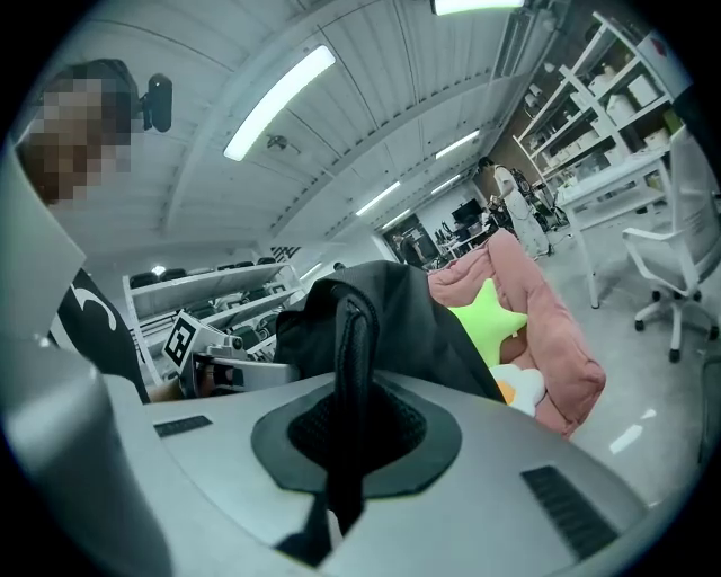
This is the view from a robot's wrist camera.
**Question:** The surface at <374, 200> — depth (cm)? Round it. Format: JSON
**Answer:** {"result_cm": 366}

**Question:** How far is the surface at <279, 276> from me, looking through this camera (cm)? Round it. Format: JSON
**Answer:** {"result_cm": 265}

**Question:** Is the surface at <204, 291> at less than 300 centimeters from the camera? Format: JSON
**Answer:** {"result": true}

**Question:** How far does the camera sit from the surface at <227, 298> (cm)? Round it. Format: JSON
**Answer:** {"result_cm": 171}

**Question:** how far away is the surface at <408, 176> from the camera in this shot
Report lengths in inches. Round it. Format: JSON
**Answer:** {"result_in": 154}

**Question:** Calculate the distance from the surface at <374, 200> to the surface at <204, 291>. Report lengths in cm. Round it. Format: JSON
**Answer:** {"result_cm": 363}

